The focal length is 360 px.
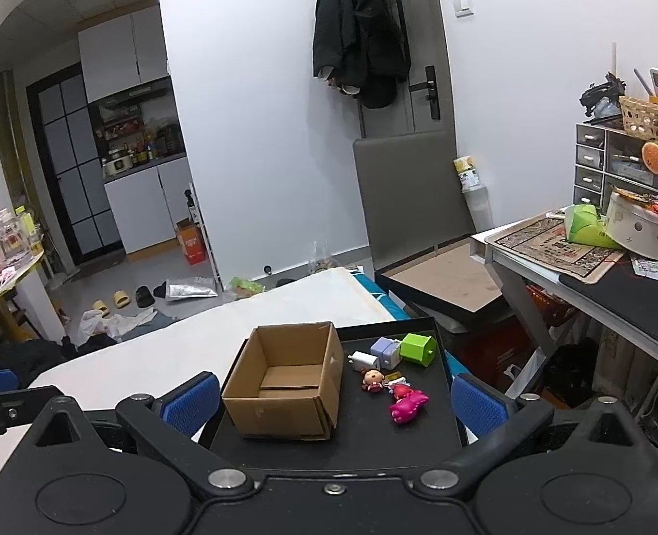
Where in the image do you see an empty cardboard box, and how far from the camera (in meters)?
(287, 385), 0.660 meters

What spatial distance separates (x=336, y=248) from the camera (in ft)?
7.024

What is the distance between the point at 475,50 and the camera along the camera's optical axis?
3.142ft

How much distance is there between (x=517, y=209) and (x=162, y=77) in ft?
9.492

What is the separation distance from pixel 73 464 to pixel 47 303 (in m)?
2.424

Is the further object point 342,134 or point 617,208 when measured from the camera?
point 342,134

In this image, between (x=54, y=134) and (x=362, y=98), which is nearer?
(x=362, y=98)

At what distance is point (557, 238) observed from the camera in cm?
53.3

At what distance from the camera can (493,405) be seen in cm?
9.5

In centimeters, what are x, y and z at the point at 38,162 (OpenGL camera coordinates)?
(-290.1, 110.7, -264.1)

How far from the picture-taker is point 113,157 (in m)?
2.679

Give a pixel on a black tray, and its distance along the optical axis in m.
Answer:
(431, 448), 0.486 m

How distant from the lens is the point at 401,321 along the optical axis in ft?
2.439

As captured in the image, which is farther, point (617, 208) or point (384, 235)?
point (384, 235)

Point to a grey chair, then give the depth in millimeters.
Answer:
(414, 201), 1161 millimeters

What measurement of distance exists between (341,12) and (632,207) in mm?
1437

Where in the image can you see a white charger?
[364,359]

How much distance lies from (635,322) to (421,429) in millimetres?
363

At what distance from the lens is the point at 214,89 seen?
62.27 inches

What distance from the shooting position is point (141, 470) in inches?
2.03

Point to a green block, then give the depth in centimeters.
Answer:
(417, 349), 63.5 centimeters

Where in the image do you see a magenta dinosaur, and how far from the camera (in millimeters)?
[408,405], 535 millimeters

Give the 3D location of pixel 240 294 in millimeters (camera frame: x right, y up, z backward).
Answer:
(-465, -140, -1850)
